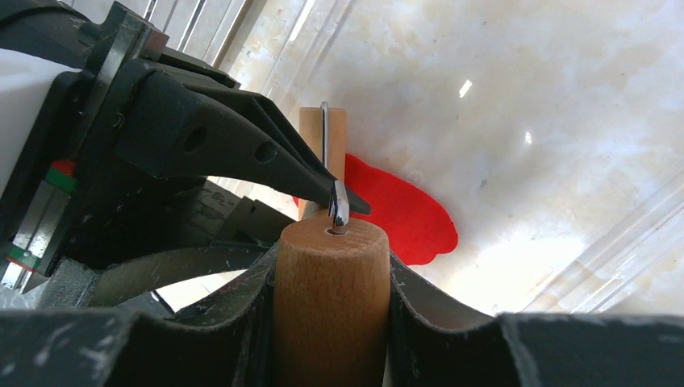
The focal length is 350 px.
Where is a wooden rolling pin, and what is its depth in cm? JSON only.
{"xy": [331, 296], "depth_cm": 7.4}
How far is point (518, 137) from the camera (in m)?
0.20
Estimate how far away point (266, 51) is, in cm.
25.7
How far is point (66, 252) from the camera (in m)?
0.09
